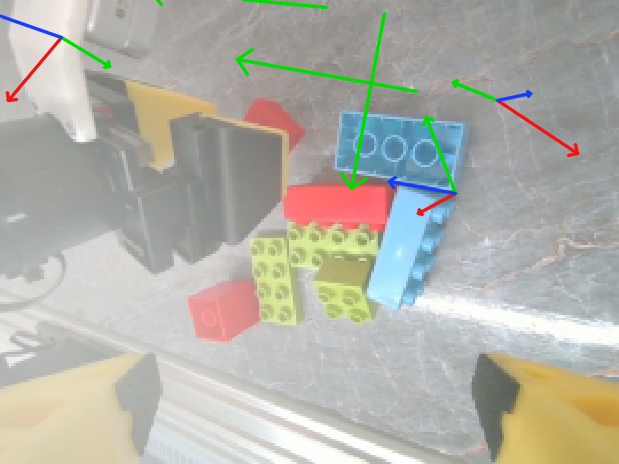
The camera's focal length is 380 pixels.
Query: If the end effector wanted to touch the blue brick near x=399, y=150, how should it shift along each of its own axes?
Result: Go 4.4cm right, 2.4cm up and 12.5cm forward.
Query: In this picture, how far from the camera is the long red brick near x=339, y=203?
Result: Looks like 20.3cm.
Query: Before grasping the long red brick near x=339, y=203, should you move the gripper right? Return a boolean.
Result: true
